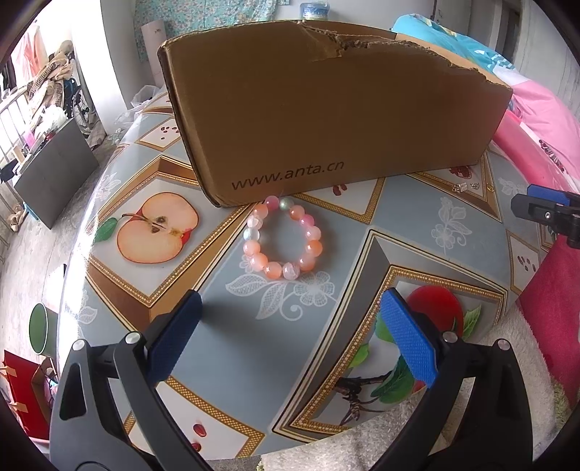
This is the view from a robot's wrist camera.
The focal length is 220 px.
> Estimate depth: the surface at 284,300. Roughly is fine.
12 centimeters
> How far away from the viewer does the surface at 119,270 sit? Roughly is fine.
12 centimeters
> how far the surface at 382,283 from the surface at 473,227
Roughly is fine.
11 centimeters
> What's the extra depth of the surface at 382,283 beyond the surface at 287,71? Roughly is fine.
4 centimeters
